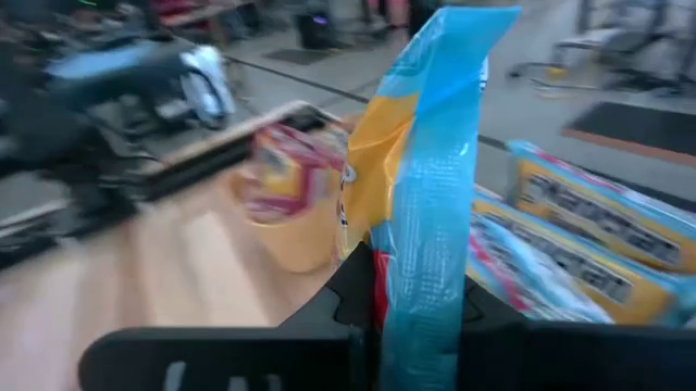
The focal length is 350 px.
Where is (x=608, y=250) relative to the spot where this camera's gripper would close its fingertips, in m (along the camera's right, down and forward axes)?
(0.142, 0.013, 0.098)

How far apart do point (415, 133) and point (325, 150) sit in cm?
28.6

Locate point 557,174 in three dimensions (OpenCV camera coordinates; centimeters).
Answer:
(14.0, -1.6, 23.8)

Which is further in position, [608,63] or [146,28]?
[608,63]

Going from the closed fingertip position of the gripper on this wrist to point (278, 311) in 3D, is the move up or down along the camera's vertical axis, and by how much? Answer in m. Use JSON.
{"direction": "down", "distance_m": 0.087}

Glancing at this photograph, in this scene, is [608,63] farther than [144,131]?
No

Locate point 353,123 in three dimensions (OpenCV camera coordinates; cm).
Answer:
(0.2, -9.2, 43.7)

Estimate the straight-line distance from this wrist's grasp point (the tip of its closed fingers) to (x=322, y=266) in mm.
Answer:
260

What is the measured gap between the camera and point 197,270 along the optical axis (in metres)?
0.399

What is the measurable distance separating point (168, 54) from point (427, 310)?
1017 mm

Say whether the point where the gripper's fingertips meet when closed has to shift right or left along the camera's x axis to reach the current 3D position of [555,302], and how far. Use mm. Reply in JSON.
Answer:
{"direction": "right", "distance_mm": 85}

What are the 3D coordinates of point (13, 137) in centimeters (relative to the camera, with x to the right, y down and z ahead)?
(-41.0, -7.3, 42.2)

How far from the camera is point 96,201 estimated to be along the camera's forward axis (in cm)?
50.9

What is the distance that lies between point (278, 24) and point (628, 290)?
18.498 feet

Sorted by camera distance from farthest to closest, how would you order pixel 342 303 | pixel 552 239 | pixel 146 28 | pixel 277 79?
pixel 277 79
pixel 146 28
pixel 552 239
pixel 342 303

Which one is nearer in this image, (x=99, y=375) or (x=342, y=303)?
(x=99, y=375)

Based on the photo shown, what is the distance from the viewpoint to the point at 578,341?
3.5 centimetres

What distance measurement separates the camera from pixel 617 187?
0.707 ft

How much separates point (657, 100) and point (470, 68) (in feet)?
9.117

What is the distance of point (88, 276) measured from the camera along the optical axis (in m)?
0.432

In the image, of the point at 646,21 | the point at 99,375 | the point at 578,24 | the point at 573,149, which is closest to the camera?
the point at 99,375

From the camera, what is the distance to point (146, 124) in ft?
9.927

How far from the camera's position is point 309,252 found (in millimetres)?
344

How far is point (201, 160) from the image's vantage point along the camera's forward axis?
60.6 cm

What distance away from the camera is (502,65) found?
3.095 m

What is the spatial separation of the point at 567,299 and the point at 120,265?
48.0 cm

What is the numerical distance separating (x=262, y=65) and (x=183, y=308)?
4.625 m
